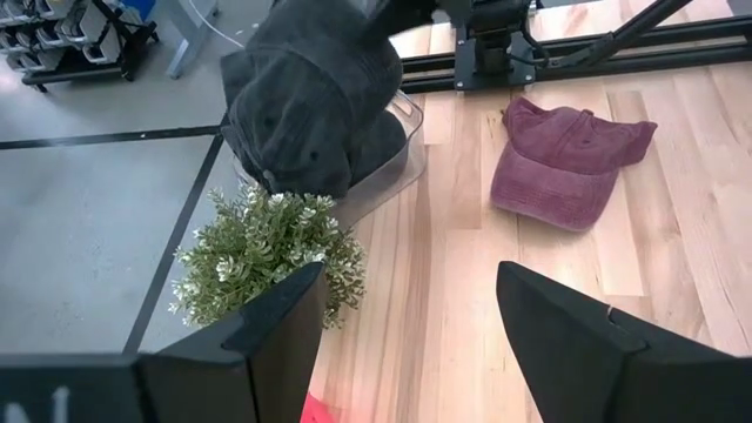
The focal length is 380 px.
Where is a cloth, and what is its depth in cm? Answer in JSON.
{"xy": [311, 81], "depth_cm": 39.5}
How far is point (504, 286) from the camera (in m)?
0.101
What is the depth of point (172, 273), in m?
1.758
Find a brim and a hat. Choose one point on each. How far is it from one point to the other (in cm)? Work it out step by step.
Brim: at (557, 195), depth ≈ 47.4 cm
Hat: at (568, 150), depth ≈ 49.0 cm
Difference in the image plane ≈ 6.3 cm
Depth difference = 49.0 − 47.4 = 1.6 cm
Straight-line distance = √(difference in the image plane² + depth difference²) = √(6.3² + 1.6²) = 6.5 cm
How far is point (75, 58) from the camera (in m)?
2.744
